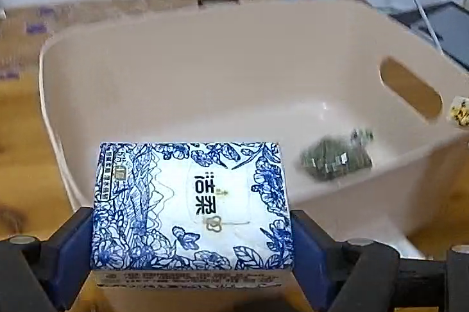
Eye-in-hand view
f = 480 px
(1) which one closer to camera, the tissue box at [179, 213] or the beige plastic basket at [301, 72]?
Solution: the tissue box
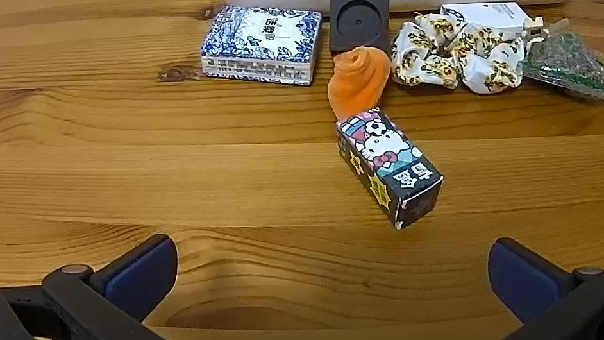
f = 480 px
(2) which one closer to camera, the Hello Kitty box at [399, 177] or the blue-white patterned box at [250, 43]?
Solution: the Hello Kitty box
